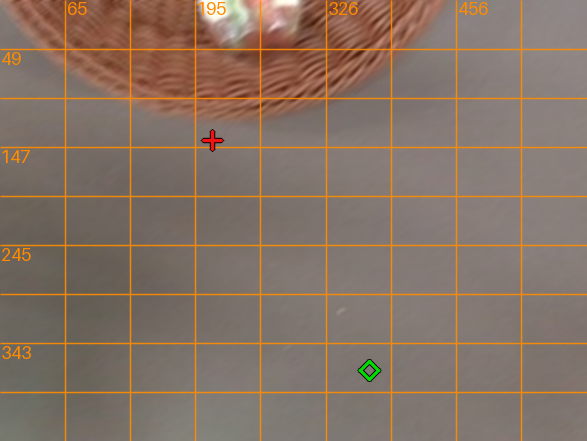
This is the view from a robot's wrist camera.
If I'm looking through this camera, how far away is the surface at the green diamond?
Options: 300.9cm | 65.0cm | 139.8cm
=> 65.0cm
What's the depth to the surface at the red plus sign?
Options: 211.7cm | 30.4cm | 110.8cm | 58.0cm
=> 58.0cm
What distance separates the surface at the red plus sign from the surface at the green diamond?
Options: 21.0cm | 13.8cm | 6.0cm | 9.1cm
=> 21.0cm
